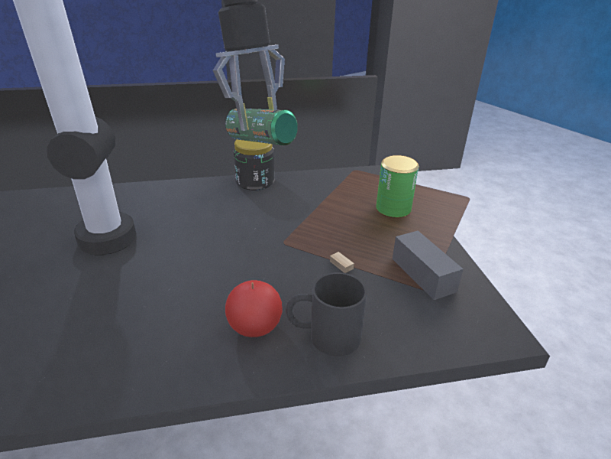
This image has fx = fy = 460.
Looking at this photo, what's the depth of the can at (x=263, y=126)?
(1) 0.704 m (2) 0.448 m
(1) 0.704 m
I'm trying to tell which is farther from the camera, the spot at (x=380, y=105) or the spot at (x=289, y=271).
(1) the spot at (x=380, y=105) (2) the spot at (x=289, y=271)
(1) the spot at (x=380, y=105)
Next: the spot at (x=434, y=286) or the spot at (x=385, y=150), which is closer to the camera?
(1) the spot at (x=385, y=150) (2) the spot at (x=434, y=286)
(2) the spot at (x=434, y=286)
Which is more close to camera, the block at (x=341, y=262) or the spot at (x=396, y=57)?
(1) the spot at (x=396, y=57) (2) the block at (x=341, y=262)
(2) the block at (x=341, y=262)
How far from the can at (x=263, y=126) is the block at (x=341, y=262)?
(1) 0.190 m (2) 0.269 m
(2) 0.269 m
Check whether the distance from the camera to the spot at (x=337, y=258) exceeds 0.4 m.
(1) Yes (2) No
(1) Yes
